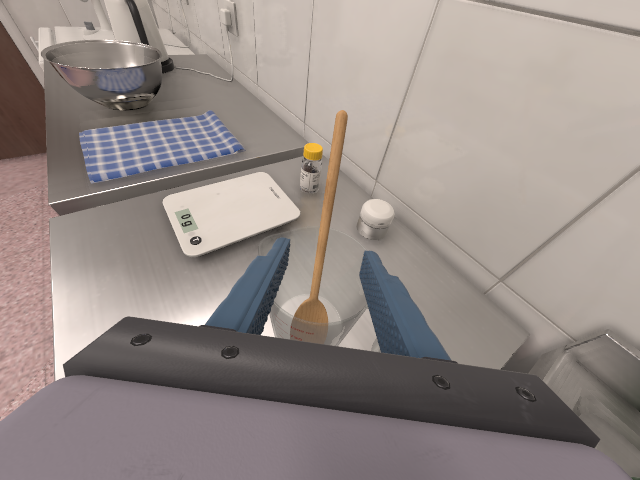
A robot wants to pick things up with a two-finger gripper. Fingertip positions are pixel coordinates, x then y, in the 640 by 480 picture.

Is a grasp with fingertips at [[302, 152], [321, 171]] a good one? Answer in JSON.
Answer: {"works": true}

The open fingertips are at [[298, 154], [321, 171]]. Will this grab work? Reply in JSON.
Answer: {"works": true}

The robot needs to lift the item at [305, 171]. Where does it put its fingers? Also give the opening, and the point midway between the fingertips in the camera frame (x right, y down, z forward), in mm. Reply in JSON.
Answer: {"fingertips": [[297, 160], [326, 163]], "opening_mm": 59, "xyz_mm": [-16, -163, 515]}

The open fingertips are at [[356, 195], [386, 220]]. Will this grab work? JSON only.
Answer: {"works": false, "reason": "finger_hits_object"}

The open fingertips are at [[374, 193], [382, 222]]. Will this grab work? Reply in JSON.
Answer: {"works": false, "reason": "finger_hits_object"}

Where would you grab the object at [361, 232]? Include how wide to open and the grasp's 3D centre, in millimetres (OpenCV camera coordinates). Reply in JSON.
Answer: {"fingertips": [[354, 212], [395, 227]], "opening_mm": 82, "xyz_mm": [106, -39, 481]}

